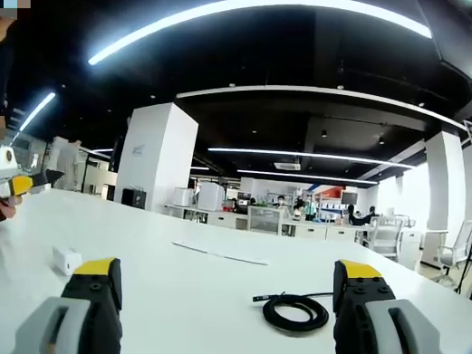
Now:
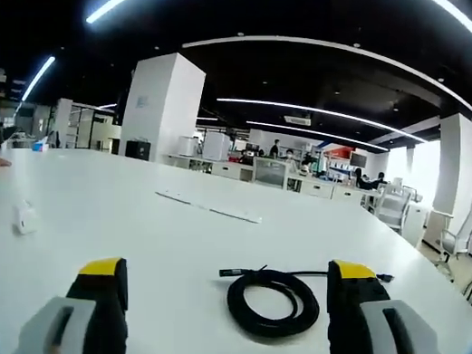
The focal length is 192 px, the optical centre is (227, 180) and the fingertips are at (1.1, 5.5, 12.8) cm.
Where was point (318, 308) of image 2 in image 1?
[328, 314]
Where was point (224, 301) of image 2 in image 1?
[262, 317]
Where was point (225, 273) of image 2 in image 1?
[257, 299]
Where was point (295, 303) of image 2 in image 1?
[311, 315]
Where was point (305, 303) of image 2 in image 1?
[318, 314]
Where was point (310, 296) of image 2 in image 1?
[321, 309]
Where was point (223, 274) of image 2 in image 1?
[256, 300]
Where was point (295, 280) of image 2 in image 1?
[309, 300]
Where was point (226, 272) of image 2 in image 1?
[258, 297]
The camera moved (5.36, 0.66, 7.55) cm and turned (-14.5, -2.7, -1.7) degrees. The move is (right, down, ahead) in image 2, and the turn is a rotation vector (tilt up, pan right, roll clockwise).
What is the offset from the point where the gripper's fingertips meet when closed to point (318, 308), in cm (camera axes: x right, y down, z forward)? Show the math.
Same point in image 1: (328, 314)
Lens distortion: too large to triangulate
Depth ~ 14.0 cm
Right of the camera ~ 8.8 cm
Down from the camera ~ 12.4 cm
From the fingertips = (right, down, depth) - fingertips = (8.8, 12.4, 14.0) - (1.1, 5.5, 12.8) = (7.7, 6.9, 1.2) cm
Is that point where the fingertips would close? no
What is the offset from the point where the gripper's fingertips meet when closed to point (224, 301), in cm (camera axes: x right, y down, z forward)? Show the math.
Same point in image 1: (262, 317)
Lens distortion: too large to triangulate
Depth ~ 16.0 cm
Right of the camera ~ -0.2 cm
Down from the camera ~ 11.8 cm
From the fingertips = (right, down, depth) - fingertips = (-0.2, 11.8, 16.0) - (1.1, 5.5, 12.8) = (-1.3, 6.3, 3.2) cm
Is that point where the fingertips would close? no
